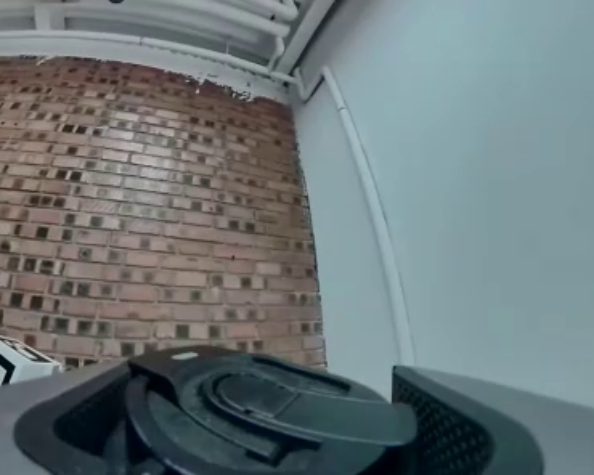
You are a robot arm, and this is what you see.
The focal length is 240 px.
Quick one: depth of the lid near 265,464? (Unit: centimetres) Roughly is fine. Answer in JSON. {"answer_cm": 5}
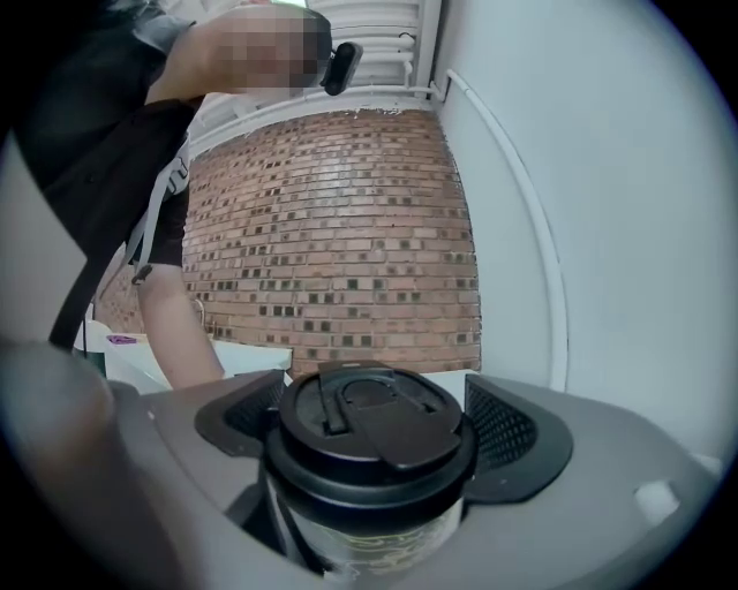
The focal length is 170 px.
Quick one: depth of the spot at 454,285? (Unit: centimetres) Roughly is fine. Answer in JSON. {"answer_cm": 73}
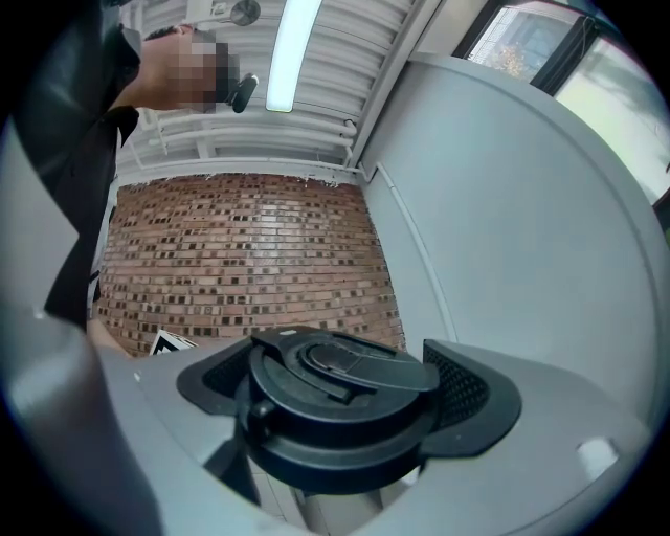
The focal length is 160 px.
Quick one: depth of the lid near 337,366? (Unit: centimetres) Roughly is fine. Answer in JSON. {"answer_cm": 7}
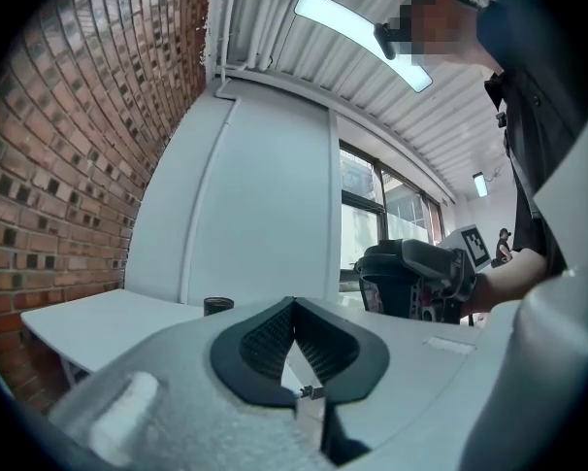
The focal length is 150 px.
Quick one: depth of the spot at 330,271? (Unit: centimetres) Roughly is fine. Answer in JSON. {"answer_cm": 99}
